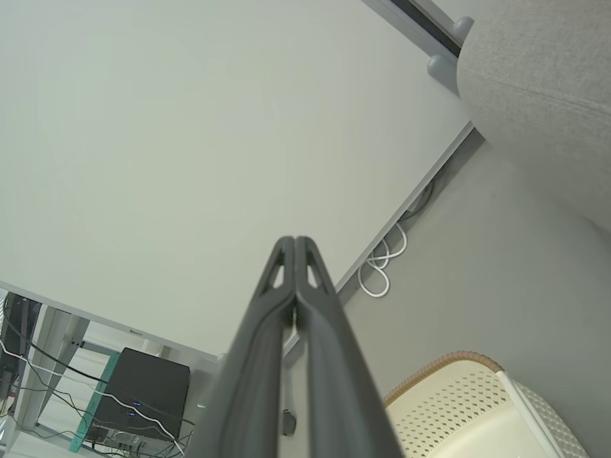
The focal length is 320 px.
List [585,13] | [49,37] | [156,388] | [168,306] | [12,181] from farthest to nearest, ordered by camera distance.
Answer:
[156,388] > [168,306] > [12,181] > [49,37] > [585,13]

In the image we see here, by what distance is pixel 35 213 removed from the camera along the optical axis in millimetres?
694

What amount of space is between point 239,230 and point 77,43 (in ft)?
1.559

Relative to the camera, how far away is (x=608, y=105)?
0.198 metres

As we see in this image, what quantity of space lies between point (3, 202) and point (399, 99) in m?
0.885

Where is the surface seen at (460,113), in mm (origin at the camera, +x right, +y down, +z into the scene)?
(335, -251, 696)

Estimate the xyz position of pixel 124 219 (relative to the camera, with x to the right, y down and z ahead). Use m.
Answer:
(-0.415, -0.023, 0.726)

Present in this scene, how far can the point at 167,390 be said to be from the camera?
79.88 inches

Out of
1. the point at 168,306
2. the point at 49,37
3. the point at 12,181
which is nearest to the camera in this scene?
the point at 49,37

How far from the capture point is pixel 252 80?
0.618 m

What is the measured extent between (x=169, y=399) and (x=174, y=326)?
4.694ft

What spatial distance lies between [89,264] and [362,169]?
2.297 feet

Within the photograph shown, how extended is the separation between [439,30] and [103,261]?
0.903 m

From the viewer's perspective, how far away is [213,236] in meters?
0.774

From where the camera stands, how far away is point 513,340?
0.509m

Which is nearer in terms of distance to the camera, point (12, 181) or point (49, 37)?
point (49, 37)

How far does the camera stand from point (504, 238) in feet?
1.980

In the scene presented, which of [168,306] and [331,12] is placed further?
[168,306]

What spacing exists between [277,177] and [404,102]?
1.020ft

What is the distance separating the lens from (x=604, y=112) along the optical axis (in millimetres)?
201

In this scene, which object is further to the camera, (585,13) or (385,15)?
(385,15)

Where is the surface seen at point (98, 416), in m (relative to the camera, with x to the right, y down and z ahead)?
(-0.965, 0.875, 1.439)

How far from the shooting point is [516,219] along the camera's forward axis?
1.962ft
